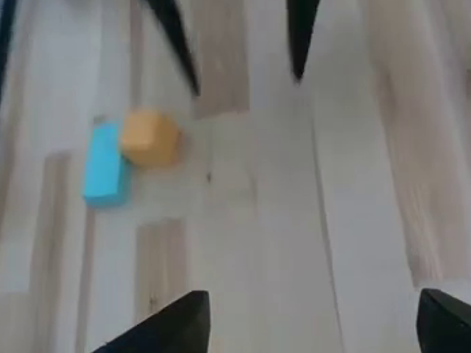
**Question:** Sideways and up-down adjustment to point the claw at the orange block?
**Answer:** left 0.094 metres, up 0.016 metres

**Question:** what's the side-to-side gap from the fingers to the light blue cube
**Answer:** left 0.131 metres

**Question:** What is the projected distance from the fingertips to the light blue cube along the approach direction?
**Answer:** 0.211 metres

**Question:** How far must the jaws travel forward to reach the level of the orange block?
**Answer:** 0.206 metres

